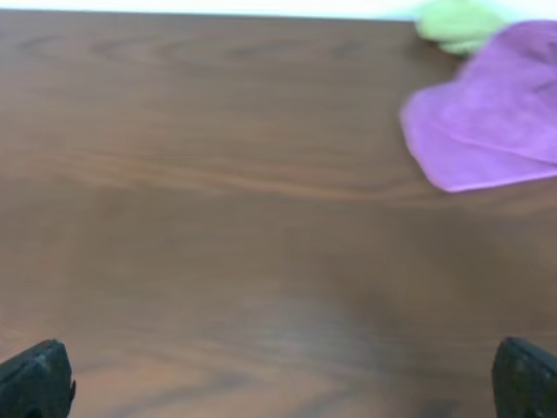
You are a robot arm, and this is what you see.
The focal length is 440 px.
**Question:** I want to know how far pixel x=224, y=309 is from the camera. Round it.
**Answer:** About 0.37 m

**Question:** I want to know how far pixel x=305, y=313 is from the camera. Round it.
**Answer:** About 0.36 m

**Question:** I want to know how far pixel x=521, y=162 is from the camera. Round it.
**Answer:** About 0.45 m

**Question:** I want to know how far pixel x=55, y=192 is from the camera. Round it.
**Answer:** About 0.45 m

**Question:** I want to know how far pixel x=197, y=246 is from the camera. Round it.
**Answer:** About 0.40 m

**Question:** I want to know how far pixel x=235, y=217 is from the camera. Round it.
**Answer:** About 0.42 m

